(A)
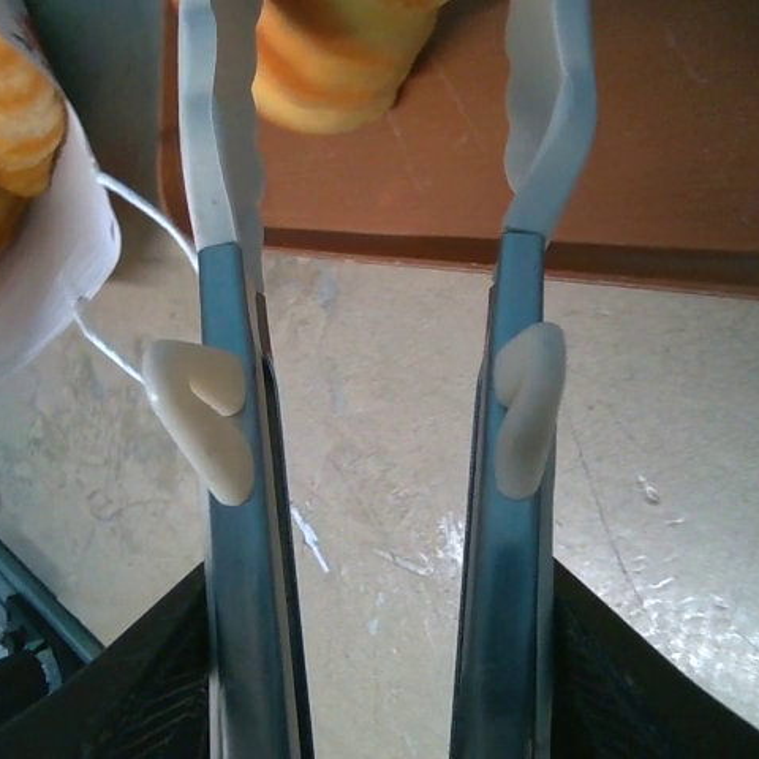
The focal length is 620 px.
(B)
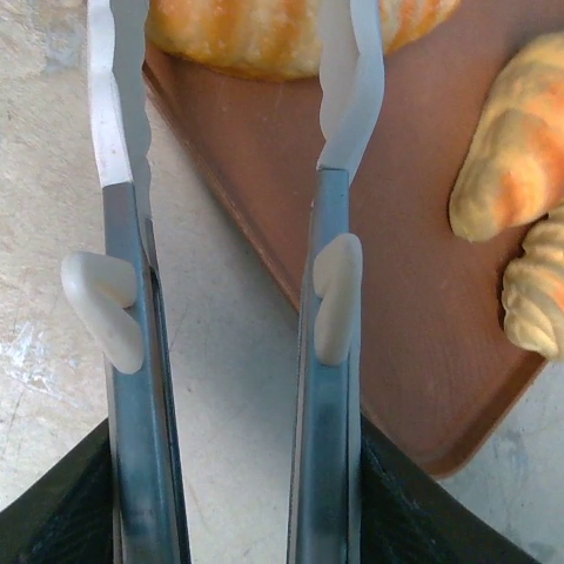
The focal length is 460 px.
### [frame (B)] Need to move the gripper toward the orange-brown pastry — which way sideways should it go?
right

